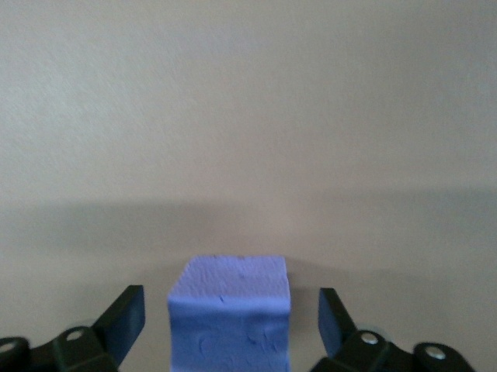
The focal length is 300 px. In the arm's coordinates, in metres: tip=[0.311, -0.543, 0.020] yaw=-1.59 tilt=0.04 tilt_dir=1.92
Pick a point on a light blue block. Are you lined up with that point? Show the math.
Light blue block: at (228, 301)
Going straight down, the gripper lands at: (232, 302)
Offset right in the image ≈ 0.003 m
Offset up in the image ≈ 0.019 m
Image right, in the arm's axes = (cos(yaw), sin(yaw)) = (cos(-1.59), sin(-1.59)) = (-0.019, -1.000)
Image up, in the arm's axes = (-sin(yaw), cos(yaw)) = (1.000, -0.019)
Move = offset right × image right + offset up × image up = 0.003 × (-0.019, -1.000) + 0.019 × (1.000, -0.019) = (0.019, -0.003) m
New position = tip + move = (0.311, -0.543) + (0.019, -0.003) = (0.330, -0.546) m
Length of the move = √(0.019² + (-0.003)²) = 0.019 m
Lined up (within 0.02 m)? 0.019 < 0.02, so yes
